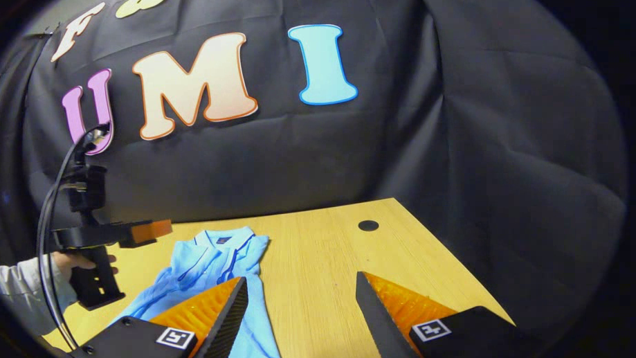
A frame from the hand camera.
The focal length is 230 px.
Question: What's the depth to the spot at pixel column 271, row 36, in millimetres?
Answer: 497 millimetres

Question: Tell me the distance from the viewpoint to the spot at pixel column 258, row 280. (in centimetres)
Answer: 37 centimetres

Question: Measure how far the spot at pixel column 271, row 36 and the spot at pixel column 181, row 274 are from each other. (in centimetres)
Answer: 73 centimetres

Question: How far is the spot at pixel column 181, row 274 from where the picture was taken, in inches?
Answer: 14 inches

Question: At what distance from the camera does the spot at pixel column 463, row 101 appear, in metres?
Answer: 0.58 metres

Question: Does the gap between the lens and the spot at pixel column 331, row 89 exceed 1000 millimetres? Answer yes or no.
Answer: no

